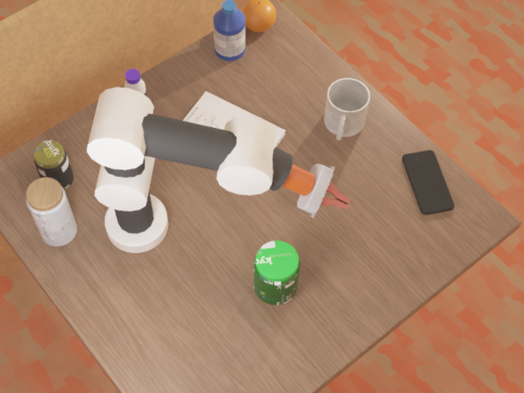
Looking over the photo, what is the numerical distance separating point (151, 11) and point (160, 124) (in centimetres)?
74.4

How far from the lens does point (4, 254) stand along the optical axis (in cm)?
237.4

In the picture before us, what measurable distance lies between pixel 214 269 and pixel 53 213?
0.322 metres

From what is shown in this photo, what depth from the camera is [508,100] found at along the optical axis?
110.31 inches

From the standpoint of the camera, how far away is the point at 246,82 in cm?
188.6

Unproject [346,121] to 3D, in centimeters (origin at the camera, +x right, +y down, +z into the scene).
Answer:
(17.6, -15.5, 176.9)

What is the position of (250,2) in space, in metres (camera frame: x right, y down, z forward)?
(-0.027, -0.437, 1.919)

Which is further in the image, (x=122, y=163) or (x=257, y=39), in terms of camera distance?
(x=257, y=39)

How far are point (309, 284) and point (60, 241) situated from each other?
48.7cm

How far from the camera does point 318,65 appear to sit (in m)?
1.913

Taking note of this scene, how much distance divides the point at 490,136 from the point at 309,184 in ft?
4.628

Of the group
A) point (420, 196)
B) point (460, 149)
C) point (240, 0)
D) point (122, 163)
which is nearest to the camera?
point (122, 163)

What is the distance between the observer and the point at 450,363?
234.0 centimetres

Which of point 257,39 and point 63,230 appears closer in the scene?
point 63,230

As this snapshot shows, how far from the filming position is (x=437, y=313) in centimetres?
241.4

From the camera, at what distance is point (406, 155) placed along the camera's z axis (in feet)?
5.856

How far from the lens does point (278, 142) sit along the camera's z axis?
1804 millimetres

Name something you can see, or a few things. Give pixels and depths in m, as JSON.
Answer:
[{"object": "mug", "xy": [348, 101], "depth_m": 1.848}]
